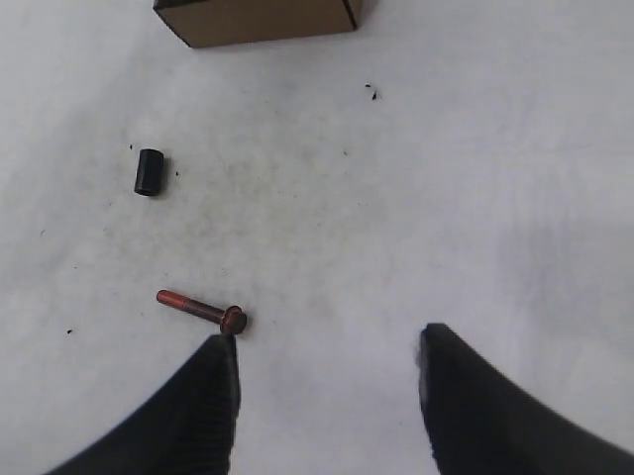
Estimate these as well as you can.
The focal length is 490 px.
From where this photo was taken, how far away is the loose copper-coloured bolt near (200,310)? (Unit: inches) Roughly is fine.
approx. 13 in
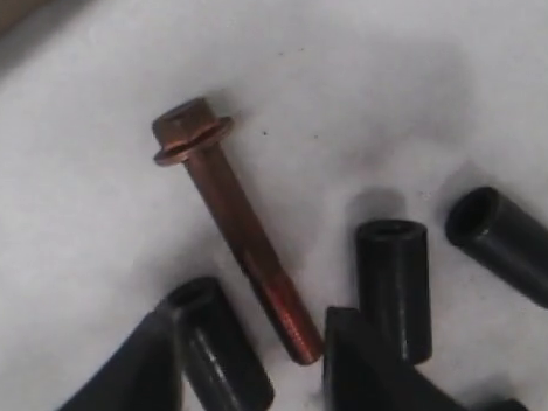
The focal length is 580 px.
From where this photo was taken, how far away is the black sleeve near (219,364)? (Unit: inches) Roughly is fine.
approx. 5 in
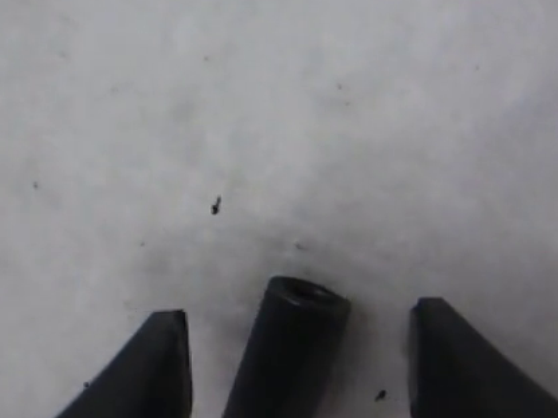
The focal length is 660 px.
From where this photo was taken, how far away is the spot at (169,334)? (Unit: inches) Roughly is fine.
approx. 4 in
